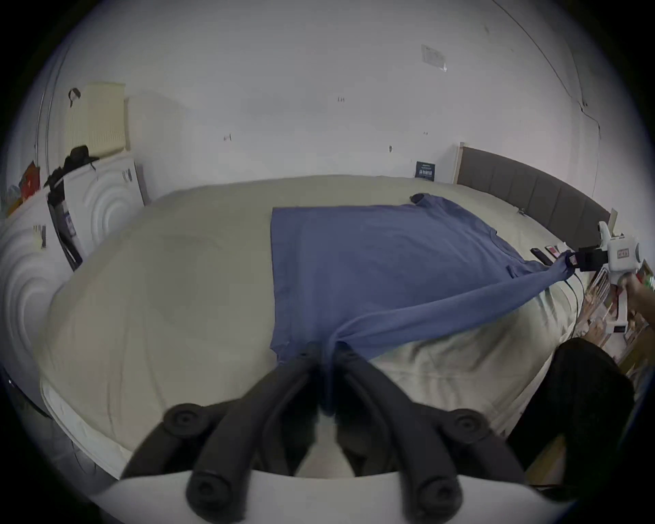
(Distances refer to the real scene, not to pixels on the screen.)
### How far would I have to move to get from pixel (403, 272) to pixel (182, 309) in a straight line?
about 33.1 cm

### Is pixel (434, 222) in front of pixel (182, 309), as seen from the camera? Return a boolean.
false

### Looking at this photo, what's the depth of pixel (319, 228)?
about 38.9 cm

### What's the depth of pixel (403, 272) in this frame?
about 27.7 cm

### Need to know if pixel (197, 365) is further from the camera than pixel (283, 131). Return a boolean.
false

